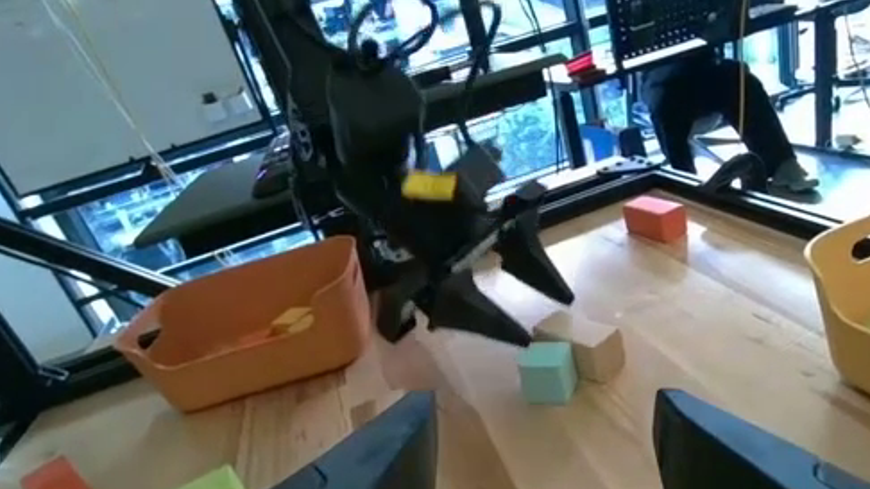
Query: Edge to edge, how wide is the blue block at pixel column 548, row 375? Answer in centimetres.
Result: Roughly 3.7 centimeters
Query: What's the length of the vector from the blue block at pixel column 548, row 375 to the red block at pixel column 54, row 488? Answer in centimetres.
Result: Roughly 36.1 centimeters
